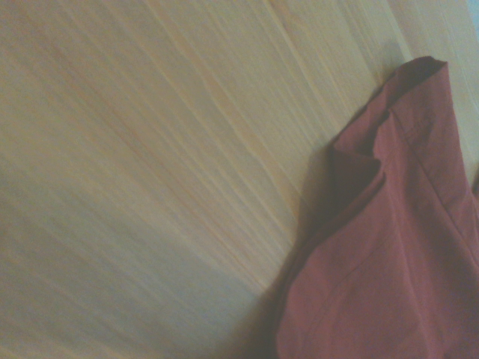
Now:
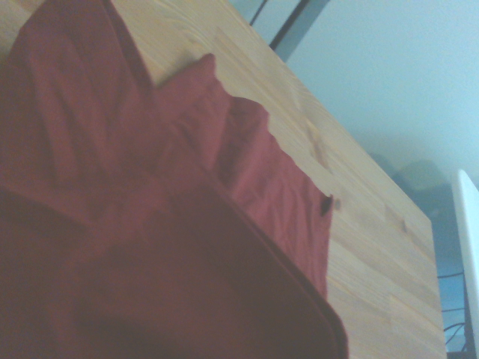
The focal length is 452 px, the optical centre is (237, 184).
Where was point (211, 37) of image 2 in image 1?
out of view
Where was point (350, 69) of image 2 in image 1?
out of view
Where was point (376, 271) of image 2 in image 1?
out of view
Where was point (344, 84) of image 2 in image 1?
out of view
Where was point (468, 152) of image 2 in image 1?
out of view
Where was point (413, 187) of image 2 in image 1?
out of view
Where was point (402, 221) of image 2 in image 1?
out of view
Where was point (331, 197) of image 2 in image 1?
out of view
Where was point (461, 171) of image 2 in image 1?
out of view
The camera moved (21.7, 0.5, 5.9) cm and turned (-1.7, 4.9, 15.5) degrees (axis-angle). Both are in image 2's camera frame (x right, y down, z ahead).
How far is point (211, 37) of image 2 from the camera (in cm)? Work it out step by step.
Match in image 1: out of view, so can't triangulate
Estimated depth ≈ 40.5 cm
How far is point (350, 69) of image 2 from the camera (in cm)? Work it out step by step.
Match in image 1: out of view, so can't triangulate
Estimated depth ≈ 91.1 cm
